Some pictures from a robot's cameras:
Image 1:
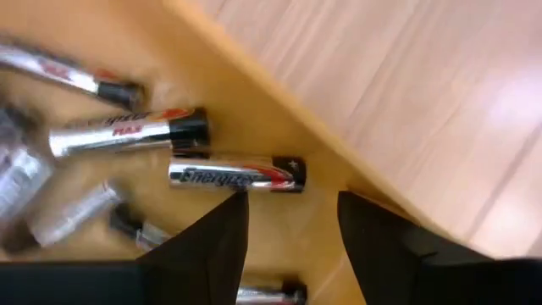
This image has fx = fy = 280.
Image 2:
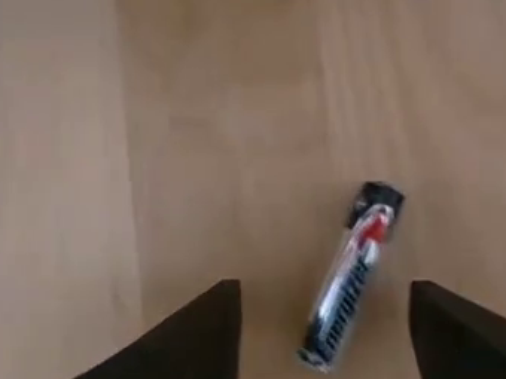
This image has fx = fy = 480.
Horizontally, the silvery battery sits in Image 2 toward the right.
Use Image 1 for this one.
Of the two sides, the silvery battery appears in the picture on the left.
